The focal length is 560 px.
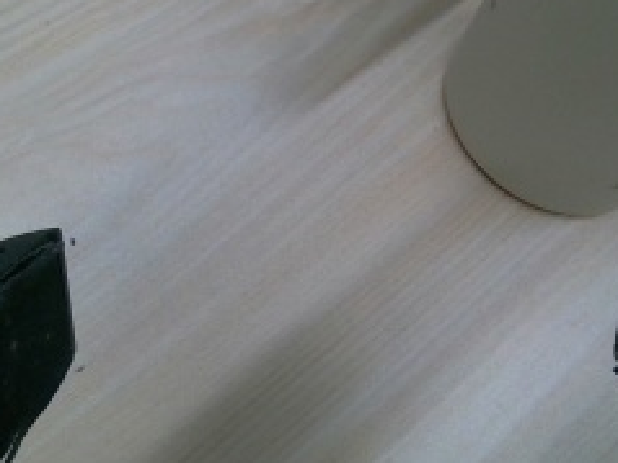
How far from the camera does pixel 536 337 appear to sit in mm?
168

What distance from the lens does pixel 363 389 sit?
0.519ft

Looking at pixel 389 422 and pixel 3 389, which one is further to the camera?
pixel 389 422

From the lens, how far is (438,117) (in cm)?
18.6

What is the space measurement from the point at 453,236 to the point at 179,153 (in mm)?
88

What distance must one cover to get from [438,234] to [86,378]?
0.110 meters

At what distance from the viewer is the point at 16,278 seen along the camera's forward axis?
0.076 metres

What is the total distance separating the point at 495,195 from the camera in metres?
0.180

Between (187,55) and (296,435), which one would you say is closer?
(296,435)

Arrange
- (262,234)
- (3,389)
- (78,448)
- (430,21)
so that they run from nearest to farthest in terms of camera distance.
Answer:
(3,389) < (78,448) < (262,234) < (430,21)

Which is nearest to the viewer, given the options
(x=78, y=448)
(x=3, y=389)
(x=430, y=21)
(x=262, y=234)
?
(x=3, y=389)

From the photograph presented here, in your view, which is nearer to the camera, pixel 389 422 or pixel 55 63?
pixel 389 422

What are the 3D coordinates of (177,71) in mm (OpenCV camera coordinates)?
(-43, -52, 180)

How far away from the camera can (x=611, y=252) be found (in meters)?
0.179

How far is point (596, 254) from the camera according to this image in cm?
17.8

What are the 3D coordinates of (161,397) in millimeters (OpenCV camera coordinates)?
(-40, 45, 151)

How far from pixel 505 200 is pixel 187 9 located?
4.84 inches

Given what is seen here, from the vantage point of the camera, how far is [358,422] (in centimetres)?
15.5

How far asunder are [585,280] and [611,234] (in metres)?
0.019

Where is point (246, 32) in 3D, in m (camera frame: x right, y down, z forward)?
(-0.021, -0.067, 0.187)

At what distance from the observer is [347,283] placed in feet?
0.546

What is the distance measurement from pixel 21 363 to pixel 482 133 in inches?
5.59

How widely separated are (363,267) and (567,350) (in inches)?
2.55
